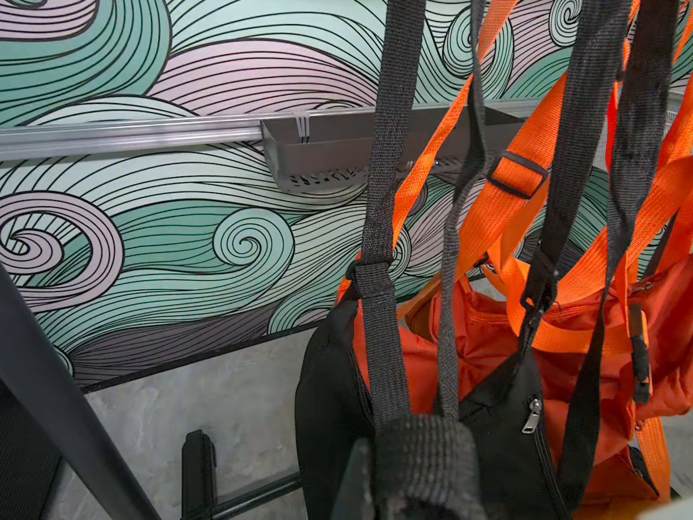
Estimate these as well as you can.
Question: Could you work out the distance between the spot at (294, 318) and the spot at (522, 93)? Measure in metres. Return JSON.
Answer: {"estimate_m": 0.652}

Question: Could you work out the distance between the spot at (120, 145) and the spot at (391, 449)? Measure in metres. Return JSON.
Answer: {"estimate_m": 0.550}

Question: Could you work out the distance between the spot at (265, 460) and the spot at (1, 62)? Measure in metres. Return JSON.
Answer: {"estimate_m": 0.567}

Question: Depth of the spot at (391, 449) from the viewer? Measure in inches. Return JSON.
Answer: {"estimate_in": 3.2}

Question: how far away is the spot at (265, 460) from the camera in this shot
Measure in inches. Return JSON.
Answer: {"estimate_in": 21.1}

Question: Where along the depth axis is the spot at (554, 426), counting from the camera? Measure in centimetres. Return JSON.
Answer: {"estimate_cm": 28.9}

